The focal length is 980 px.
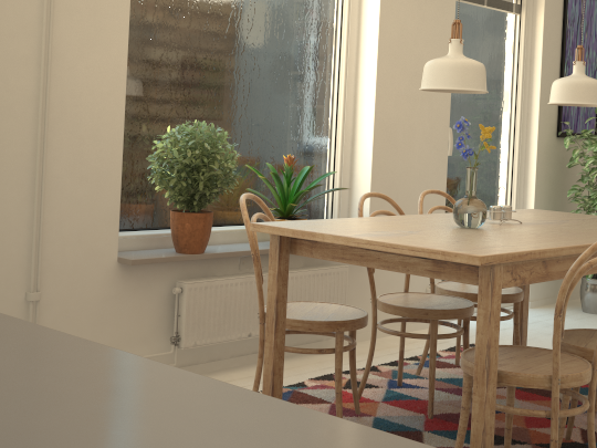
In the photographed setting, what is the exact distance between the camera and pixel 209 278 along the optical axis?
13.9 ft

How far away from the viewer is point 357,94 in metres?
5.07

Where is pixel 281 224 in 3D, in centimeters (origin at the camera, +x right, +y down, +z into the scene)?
(-6, 0, 323)

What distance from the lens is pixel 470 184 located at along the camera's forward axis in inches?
133

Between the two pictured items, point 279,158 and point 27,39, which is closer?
point 27,39

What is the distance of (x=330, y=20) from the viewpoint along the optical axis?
4941 mm

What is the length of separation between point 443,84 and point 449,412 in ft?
4.49

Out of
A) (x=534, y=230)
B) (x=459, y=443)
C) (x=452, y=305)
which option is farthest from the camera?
(x=452, y=305)

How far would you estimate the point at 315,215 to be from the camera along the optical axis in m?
5.01

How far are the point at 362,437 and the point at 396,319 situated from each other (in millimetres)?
3633

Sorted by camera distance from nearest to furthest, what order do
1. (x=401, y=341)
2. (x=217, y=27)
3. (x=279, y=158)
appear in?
(x=401, y=341), (x=217, y=27), (x=279, y=158)

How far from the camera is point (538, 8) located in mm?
6145

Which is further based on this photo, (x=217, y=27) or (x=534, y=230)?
(x=217, y=27)

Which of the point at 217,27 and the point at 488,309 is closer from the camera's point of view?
the point at 488,309

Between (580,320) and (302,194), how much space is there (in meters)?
2.40

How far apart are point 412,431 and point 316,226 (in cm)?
90

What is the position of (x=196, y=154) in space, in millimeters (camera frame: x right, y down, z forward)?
(-414, -283, 3981)

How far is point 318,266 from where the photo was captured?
475 cm

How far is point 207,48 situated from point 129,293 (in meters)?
1.16

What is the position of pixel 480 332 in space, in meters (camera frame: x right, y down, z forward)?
(0.50, 0.30, 2.73)

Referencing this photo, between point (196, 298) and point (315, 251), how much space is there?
3.46 ft

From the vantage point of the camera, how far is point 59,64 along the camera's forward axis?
3.65 meters

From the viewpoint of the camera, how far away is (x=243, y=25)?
4521 millimetres
